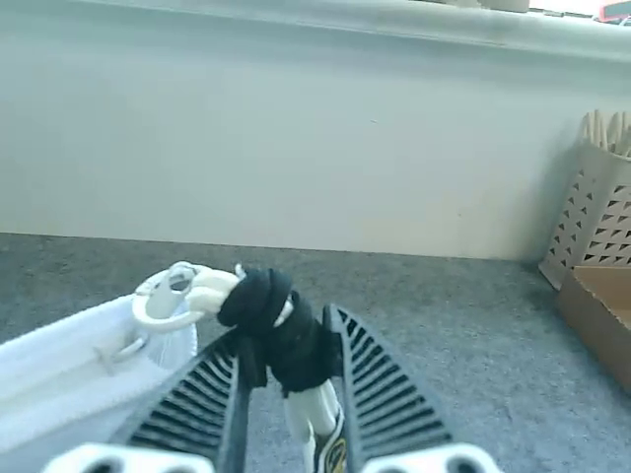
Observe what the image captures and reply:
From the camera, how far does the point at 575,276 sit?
1.566 ft

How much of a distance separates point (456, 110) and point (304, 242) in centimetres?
22.2

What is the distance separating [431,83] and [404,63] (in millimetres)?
35

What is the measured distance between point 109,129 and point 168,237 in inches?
5.09

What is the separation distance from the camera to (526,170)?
19.89 inches

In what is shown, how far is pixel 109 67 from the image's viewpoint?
408 mm

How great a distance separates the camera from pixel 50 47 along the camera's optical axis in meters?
0.39

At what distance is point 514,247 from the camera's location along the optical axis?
0.56 meters

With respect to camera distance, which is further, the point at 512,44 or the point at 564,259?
the point at 564,259

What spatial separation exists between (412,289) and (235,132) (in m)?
0.26

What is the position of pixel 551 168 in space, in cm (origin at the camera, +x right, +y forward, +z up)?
(25.3, 50.4, 7.8)

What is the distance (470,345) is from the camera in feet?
1.42

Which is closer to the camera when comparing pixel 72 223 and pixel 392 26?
pixel 392 26

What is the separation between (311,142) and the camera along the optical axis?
46.8cm

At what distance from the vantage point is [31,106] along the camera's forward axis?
0.42 meters

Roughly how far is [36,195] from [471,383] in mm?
467

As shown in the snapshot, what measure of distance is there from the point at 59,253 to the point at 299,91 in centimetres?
31.1

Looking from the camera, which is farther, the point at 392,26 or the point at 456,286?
the point at 456,286

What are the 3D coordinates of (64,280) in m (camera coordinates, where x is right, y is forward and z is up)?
(-0.261, 0.443, -0.043)

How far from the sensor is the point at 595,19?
0.42 metres

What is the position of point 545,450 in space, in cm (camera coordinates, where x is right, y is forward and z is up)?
(16.8, 34.3, -16.5)
